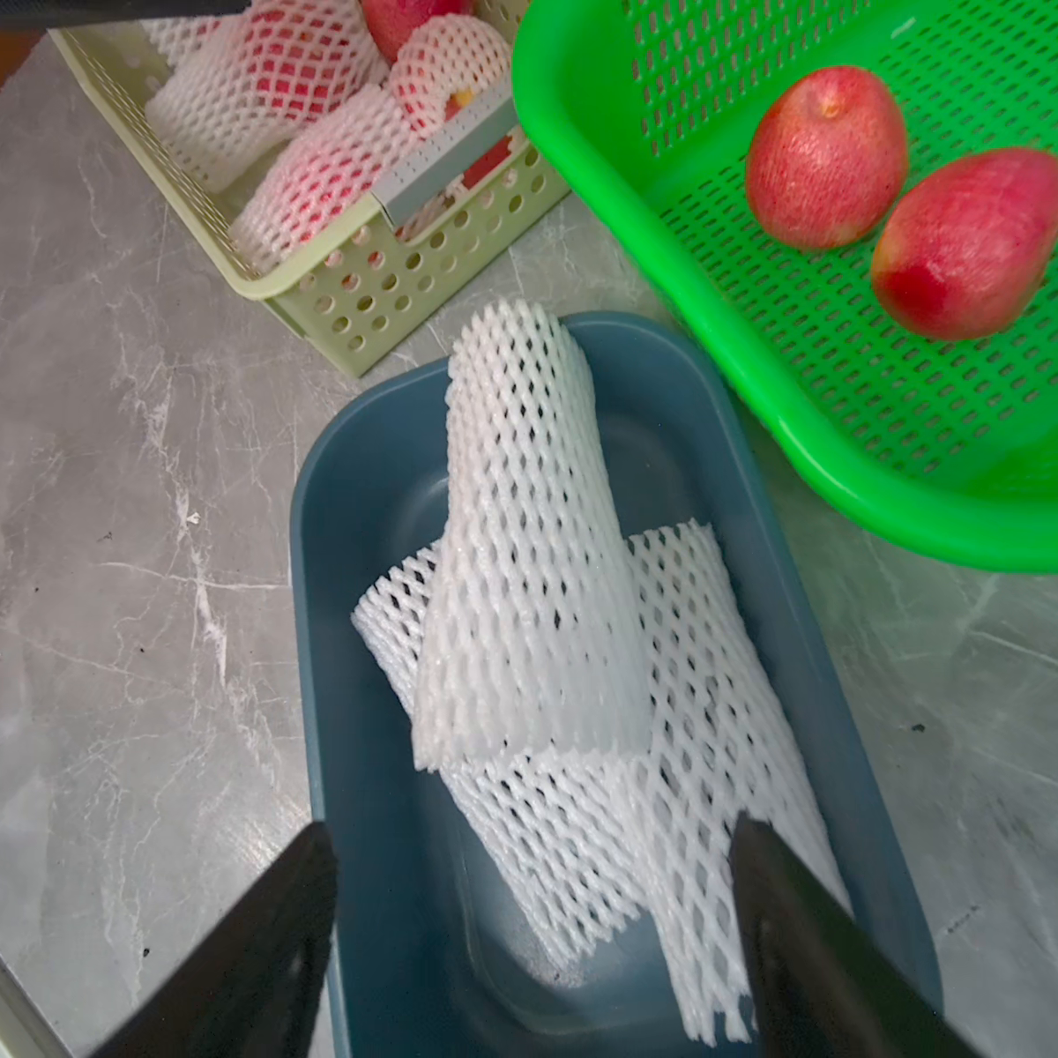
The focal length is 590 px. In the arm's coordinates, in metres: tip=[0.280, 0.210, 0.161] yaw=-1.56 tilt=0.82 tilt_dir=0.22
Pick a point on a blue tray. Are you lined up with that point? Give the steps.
Blue tray: at (444, 982)
Going straight down, the gripper lands at: (609, 795)
Gap right in the image ≈ -0.067 m
Gap up in the image ≈ -0.064 m
Image right, in the arm's axes = (cos(yaw), sin(yaw)) = (cos(-1.56), sin(-1.56)) = (0.011, -1.000)
Image up, in the arm's axes = (-sin(yaw), cos(yaw)) = (1.000, 0.011)
Move = gap right · image right + gap up · image up = -0.067 · (0.011, -1.000) + (-0.064) · (1.000, 0.011) = (-0.065, 0.066) m
New position = tip + move = (0.280, 0.210) + (-0.065, 0.066) = (0.215, 0.276) m
Length of the move = √((-0.065)² + 0.066²) = 0.093 m
Lined up (within 0.02 m)? 0.093 ≥ 0.02, so no
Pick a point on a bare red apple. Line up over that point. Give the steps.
Bare red apple: at (827, 156)
Going straight down, the gripper lands at: (609, 795)
Gap right in the image ≈ 0.094 m
Gap up in the image ≈ 0.217 m
Image right, in the arm's axes = (cos(yaw), sin(yaw)) = (cos(-1.56), sin(-1.56)) = (0.011, -1.000)
Image up, in the arm's axes = (-sin(yaw), cos(yaw)) = (1.000, 0.011)
Move = gap right · image right + gap up · image up = 0.094 · (0.011, -1.000) + 0.217 · (1.000, 0.011) = (0.218, -0.092) m
New position = tip + move = (0.280, 0.210) + (0.218, -0.092) = (0.498, 0.118) m
Length of the move = √(0.218² + (-0.092)²) = 0.237 m
Already lined up (within 0.02 m)? 0.237 ≥ 0.02, so no
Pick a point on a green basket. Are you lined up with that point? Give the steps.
Green basket: at (1050, 446)
Going straight down, the gripper lands at: (609, 795)
Gap right in the image ≈ 0.168 m
Gap up in the image ≈ 0.115 m
Image right, in the arm's axes = (cos(yaw), sin(yaw)) = (cos(-1.56), sin(-1.56)) = (0.011, -1.000)
Image up, in the arm's axes = (-sin(yaw), cos(yaw)) = (1.000, 0.011)
Move = gap right · image right + gap up · image up = 0.168 · (0.011, -1.000) + 0.115 · (1.000, 0.011) = (0.117, -0.167) m
New position = tip + move = (0.280, 0.210) + (0.117, -0.167) = (0.397, 0.043) m
Length of the move = √(0.117² + (-0.167)²) = 0.204 m
Lined up (within 0.02 m)? 0.204 ≥ 0.02, so no
